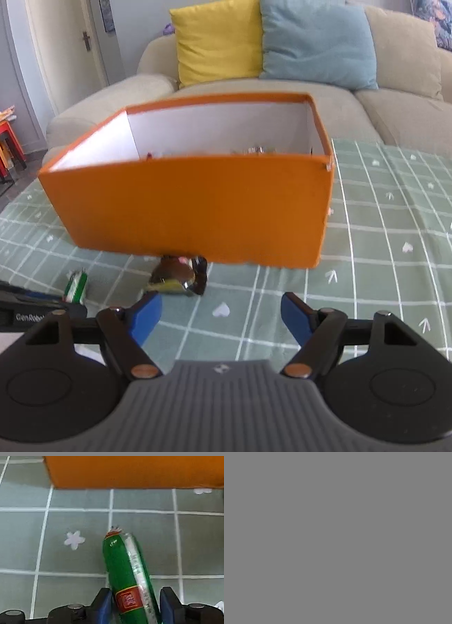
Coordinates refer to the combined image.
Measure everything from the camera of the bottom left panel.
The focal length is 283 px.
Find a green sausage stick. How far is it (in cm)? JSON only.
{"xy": [134, 597], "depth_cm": 14.5}
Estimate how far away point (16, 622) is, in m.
0.086
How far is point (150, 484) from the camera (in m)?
0.210
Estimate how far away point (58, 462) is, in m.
0.183
